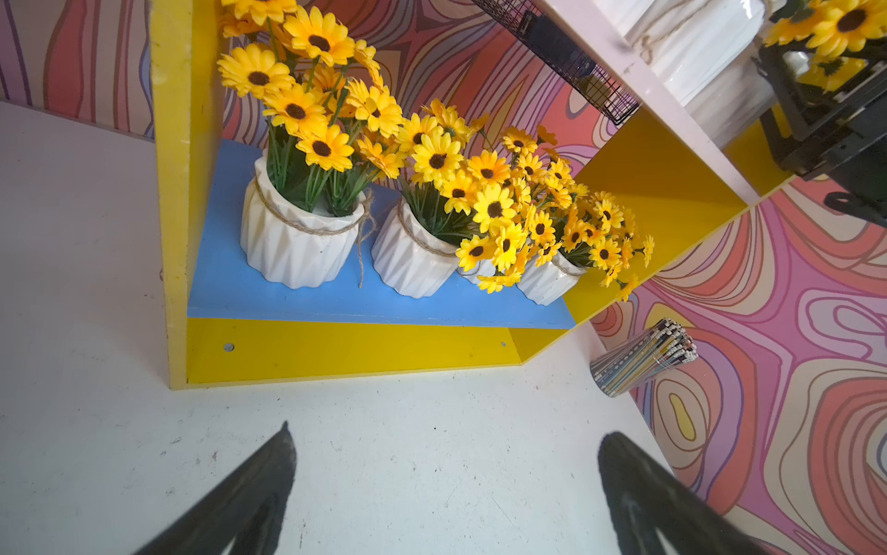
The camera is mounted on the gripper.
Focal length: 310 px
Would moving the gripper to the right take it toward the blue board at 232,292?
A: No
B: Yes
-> A
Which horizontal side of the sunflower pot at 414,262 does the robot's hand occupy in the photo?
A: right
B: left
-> A
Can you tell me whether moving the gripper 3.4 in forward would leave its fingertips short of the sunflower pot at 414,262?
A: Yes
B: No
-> A
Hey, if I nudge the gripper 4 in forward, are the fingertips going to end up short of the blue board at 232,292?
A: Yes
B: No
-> A
